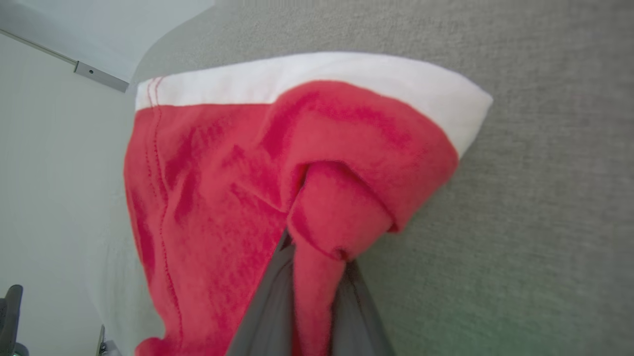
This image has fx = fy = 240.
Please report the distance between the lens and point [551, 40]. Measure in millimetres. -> About 95 mm
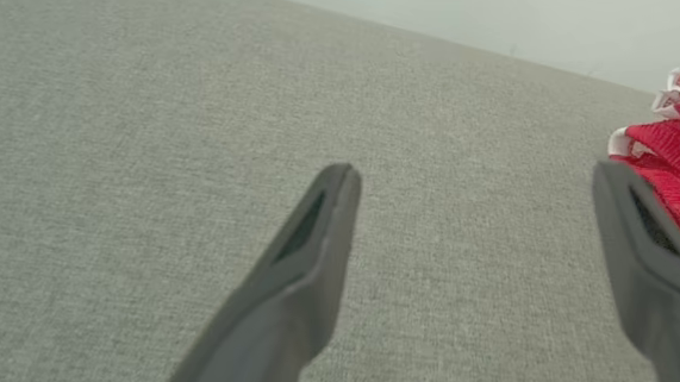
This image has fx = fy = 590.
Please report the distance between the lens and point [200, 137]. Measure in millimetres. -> About 279 mm
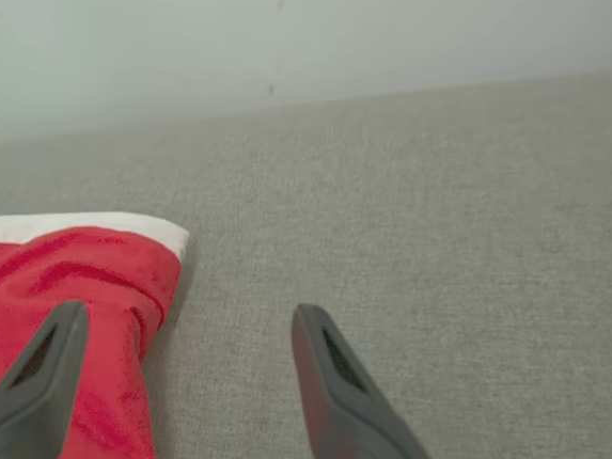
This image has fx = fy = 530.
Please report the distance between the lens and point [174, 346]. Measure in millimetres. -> About 234 mm
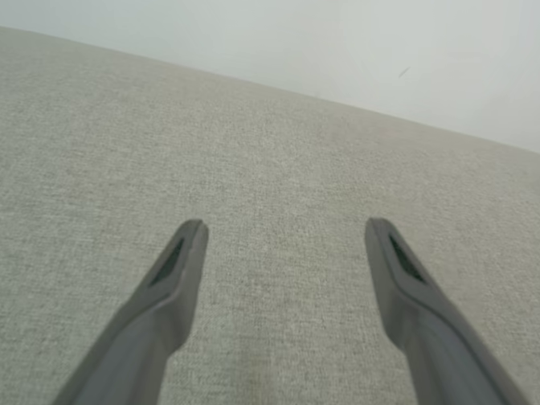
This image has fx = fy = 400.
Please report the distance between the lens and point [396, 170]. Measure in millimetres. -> About 295 mm
